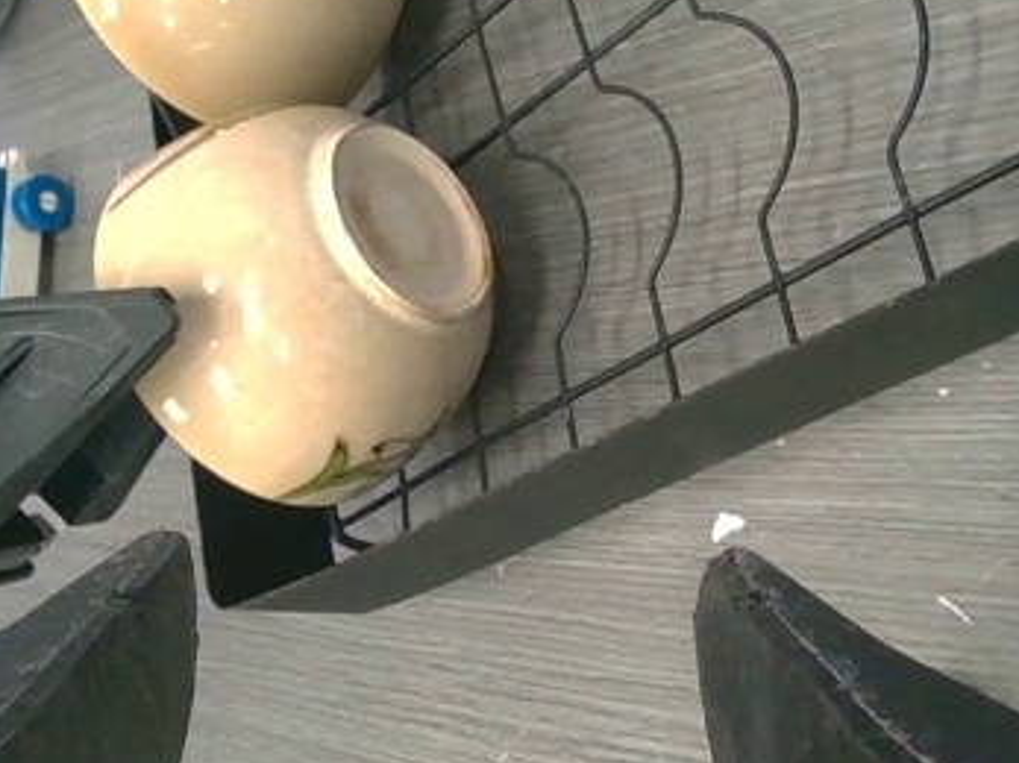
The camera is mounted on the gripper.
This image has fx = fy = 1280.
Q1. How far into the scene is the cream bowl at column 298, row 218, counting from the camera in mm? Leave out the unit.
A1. 315

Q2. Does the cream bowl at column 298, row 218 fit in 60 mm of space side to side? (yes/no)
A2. no

